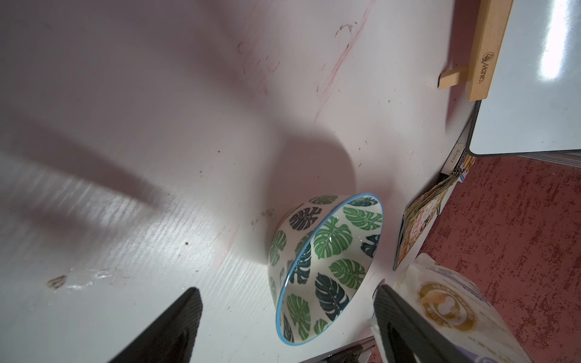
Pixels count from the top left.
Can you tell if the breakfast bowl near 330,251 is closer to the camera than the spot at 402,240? Yes
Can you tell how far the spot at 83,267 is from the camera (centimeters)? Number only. 9.7
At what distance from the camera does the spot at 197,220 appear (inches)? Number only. 5.0
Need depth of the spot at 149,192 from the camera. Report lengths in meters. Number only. 0.105
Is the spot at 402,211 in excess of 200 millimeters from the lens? Yes
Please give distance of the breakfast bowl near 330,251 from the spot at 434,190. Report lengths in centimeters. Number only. 37.8
